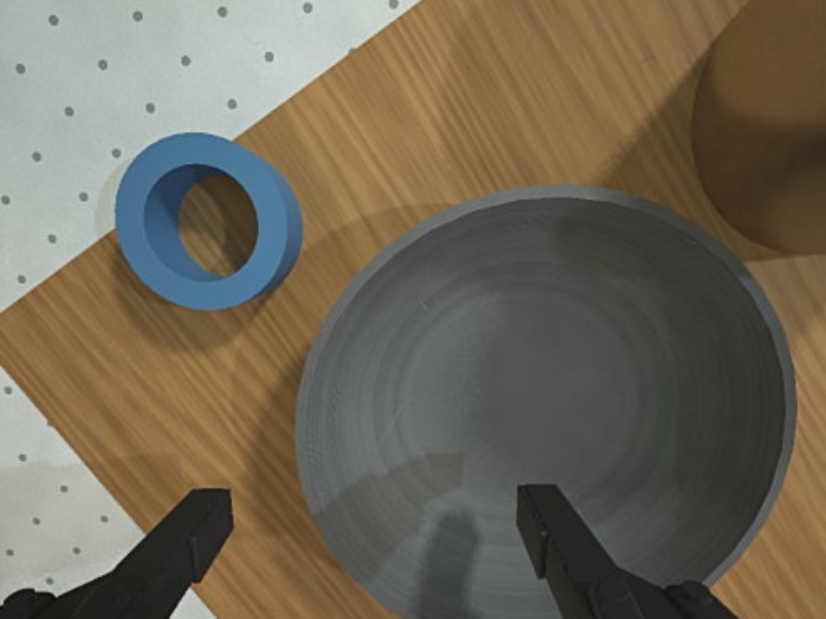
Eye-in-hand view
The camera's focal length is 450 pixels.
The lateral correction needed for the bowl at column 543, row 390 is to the right.
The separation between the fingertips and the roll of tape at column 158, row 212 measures 10.5 cm.
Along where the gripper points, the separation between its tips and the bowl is 2.8 cm.
